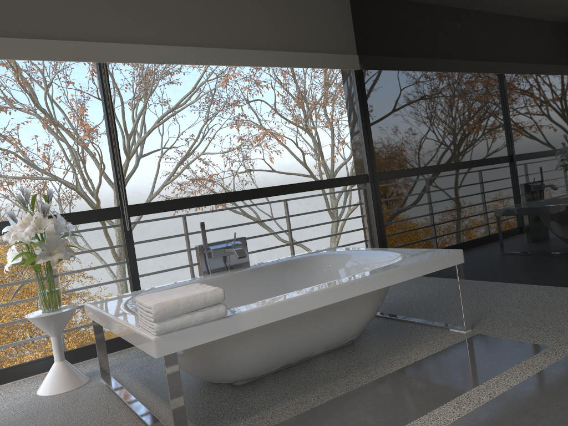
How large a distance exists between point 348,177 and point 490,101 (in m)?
1.57

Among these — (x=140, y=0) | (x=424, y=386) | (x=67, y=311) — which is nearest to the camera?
(x=424, y=386)

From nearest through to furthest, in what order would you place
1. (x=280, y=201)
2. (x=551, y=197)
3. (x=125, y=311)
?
(x=125, y=311)
(x=551, y=197)
(x=280, y=201)

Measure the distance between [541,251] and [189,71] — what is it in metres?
4.42

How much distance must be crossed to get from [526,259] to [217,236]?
10.5 feet

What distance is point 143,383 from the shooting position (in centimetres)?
292

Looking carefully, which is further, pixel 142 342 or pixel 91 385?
pixel 91 385

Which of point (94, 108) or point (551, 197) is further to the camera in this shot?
point (94, 108)

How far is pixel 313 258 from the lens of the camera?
375cm

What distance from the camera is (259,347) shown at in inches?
98.8

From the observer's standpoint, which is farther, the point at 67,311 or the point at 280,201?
the point at 280,201

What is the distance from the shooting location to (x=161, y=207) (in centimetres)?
396

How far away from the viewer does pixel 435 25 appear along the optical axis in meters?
4.33

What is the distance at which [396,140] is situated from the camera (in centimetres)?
488

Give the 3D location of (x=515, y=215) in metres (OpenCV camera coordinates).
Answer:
(1.86, 0.06, 3.95)

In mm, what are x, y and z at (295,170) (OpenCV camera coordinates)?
(159, -509, 6572)

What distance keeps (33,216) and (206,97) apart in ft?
55.7

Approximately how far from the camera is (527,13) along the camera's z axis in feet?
12.0

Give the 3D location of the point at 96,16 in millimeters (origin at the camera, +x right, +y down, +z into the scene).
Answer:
(-1426, -1452, 3736)

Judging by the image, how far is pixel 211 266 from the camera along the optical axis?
358cm

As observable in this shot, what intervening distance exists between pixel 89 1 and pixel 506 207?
364 centimetres

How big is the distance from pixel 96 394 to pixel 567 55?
3.81 metres

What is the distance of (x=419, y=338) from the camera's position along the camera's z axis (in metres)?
3.01
